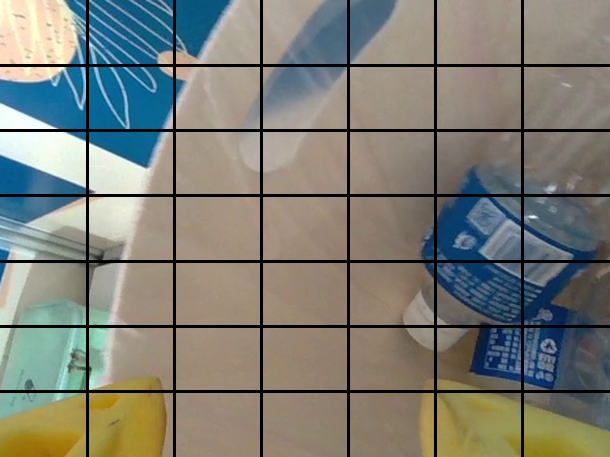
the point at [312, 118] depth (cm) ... 20
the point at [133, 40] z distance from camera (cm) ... 35
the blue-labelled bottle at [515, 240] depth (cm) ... 20
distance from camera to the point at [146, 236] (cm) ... 17
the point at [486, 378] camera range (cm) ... 25
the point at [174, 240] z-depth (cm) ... 17
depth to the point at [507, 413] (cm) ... 8
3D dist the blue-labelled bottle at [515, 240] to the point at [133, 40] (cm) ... 30
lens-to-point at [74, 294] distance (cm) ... 86
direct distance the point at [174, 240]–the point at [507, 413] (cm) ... 13
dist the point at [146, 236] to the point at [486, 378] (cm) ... 19
